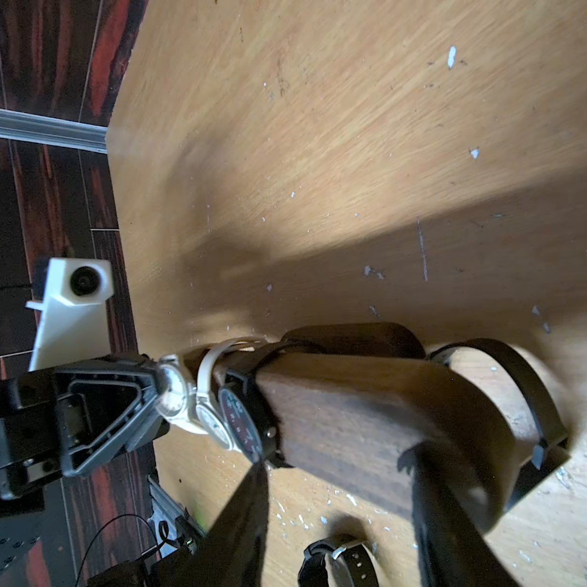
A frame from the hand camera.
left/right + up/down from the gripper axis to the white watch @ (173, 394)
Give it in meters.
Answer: In gripper coordinates, pointing the fingers straight at the white watch @ (173, 394) calls for a shift of 0.098 m left and 0.054 m down.
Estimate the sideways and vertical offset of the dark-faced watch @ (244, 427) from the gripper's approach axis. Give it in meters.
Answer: It's 0.040 m left and 0.030 m down in the gripper's frame.
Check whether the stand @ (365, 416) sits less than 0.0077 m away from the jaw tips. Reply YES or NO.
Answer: NO
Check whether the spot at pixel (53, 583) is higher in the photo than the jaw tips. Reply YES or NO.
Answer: NO.
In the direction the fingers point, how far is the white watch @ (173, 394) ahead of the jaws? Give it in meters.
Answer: 0.090 m more.
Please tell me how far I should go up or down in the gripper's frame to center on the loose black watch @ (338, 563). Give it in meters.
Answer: Move the gripper 0.176 m down.
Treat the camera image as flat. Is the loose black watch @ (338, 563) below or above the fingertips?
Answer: The loose black watch @ (338, 563) appears below the fingertips in the camera image.
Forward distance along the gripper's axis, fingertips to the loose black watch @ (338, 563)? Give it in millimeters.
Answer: 64 mm.
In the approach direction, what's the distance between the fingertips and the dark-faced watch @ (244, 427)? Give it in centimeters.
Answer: 4.4 cm forward.
